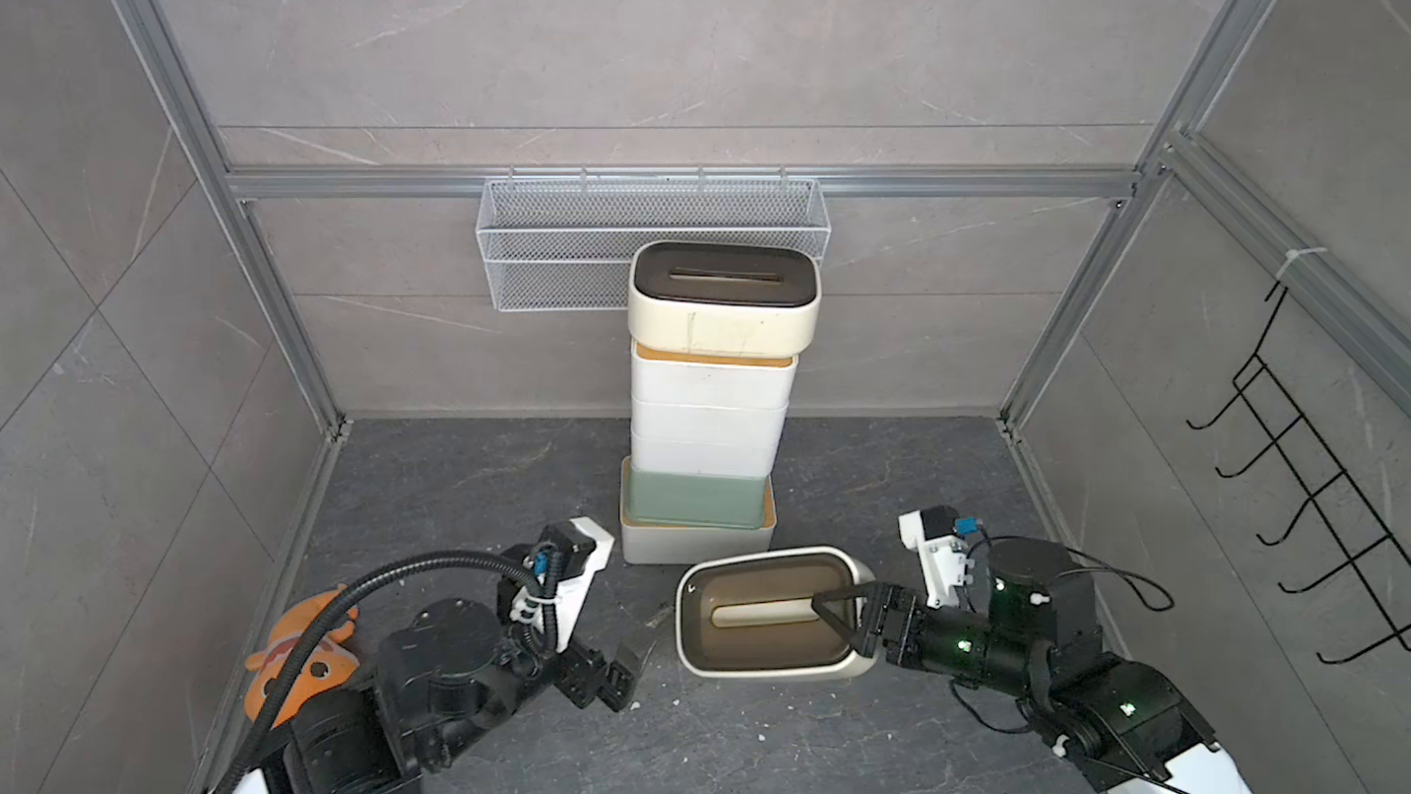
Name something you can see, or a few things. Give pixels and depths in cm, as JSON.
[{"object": "white box grey-blue lid", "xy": [698, 437], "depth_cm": 86.5}, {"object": "bamboo-lid tissue box front", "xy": [698, 437], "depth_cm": 86.5}, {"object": "white wire mesh basket", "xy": [536, 252], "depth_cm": 90.4}]
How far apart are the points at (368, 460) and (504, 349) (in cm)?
28.7
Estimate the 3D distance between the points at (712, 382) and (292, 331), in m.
0.70
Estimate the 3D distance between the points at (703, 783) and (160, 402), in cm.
77.9
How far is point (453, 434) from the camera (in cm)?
120.5
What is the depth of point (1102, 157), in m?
0.92
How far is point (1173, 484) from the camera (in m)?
0.93
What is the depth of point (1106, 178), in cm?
93.4
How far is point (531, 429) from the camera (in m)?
1.22
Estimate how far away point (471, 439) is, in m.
1.20
